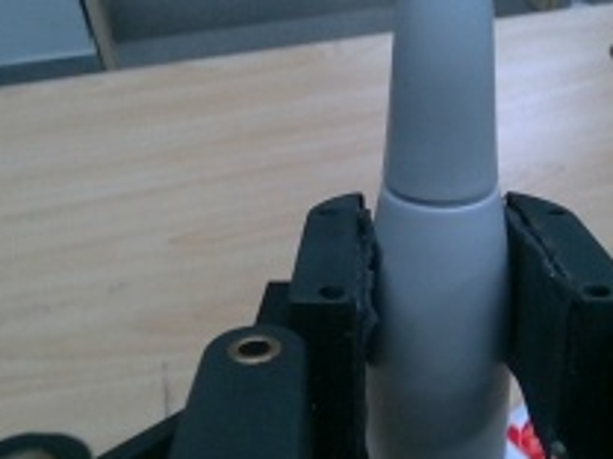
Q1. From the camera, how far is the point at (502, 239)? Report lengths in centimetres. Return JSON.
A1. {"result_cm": 9.4}

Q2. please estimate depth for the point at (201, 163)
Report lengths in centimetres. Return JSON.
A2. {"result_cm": 41.9}

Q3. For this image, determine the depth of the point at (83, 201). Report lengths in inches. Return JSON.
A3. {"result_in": 15.7}

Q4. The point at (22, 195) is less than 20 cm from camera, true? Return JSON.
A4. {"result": false}

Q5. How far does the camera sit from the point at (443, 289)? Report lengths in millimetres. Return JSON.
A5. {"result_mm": 91}

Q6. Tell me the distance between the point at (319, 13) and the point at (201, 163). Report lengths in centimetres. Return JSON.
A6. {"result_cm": 138.7}

